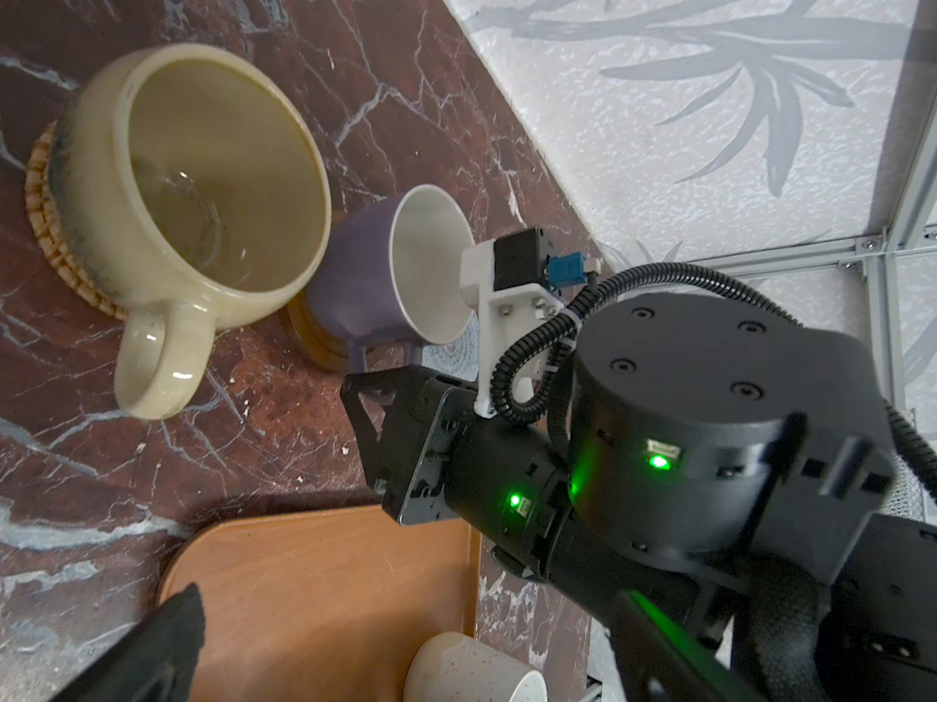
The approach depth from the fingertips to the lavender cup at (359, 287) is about 6.9 inches.
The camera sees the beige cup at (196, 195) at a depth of 8.9 inches.
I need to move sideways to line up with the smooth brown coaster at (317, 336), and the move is 2.2 inches to the left.
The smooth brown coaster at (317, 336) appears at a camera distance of 11.4 inches.
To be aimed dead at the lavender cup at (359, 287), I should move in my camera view up.
